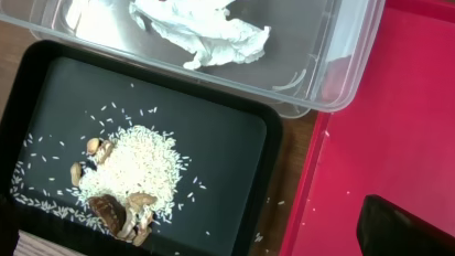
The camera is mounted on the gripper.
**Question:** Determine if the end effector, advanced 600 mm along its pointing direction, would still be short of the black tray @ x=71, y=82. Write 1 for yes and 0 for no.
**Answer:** 0

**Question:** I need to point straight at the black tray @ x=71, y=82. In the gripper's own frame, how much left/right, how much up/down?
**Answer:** left by 128 mm; down by 96 mm

